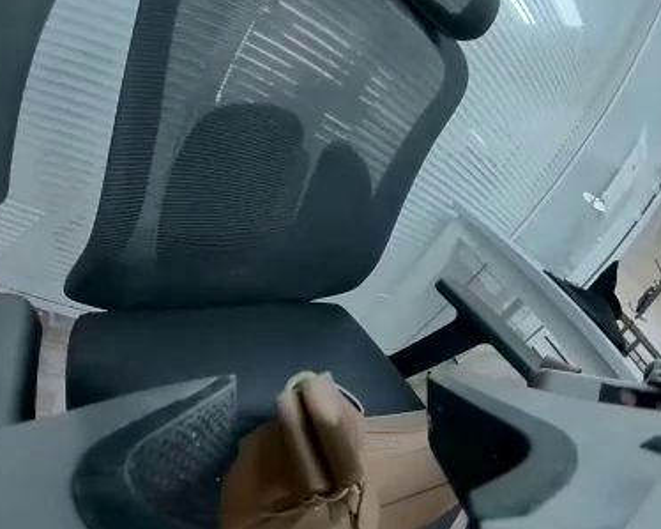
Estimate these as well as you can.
Does the point at (501, 245) lie farther from the camera than the point at (516, 191)? (yes/no)
=> no
closer one? the point at (395, 147) / the point at (462, 160)
=> the point at (395, 147)
I need to know: is the point at (340, 204) over 20 cm from the camera? (yes/no)
=> yes
how far apart the point at (462, 160) and the point at (501, 245)
=> 24.7 cm
Work out how far the point at (423, 114) is from the camera's viewpoint.
=> 41.5 cm
I need to know if the point at (460, 126) is closer than 100 cm to the camera. (yes/no)
=> yes
